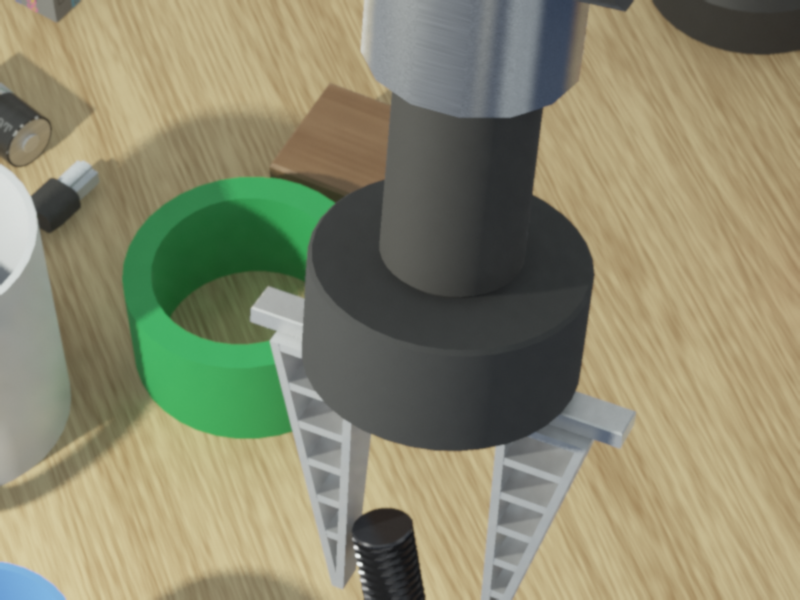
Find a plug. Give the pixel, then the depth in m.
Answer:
[63, 195], 1.252 m

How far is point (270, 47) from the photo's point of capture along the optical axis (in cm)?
131.9

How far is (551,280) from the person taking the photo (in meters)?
0.823

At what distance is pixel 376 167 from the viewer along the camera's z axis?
1230mm

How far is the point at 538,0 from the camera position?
2.427 ft

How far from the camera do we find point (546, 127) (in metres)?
1.284

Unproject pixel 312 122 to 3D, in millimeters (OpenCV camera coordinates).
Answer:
(-37, -76, 1247)

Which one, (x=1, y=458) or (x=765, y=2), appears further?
(x=765, y=2)

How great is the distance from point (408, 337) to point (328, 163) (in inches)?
17.28

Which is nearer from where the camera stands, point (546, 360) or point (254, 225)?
point (546, 360)

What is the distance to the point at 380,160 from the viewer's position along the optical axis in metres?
1.233

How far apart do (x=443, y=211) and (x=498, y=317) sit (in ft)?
0.122

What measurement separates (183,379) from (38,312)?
6.9 centimetres

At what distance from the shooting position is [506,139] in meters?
0.778

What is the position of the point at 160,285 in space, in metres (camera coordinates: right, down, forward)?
(-0.099, -0.006, 1.201)

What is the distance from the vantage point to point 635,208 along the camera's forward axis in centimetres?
125.4

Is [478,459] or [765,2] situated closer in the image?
[478,459]

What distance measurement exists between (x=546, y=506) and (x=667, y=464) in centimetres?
31.8
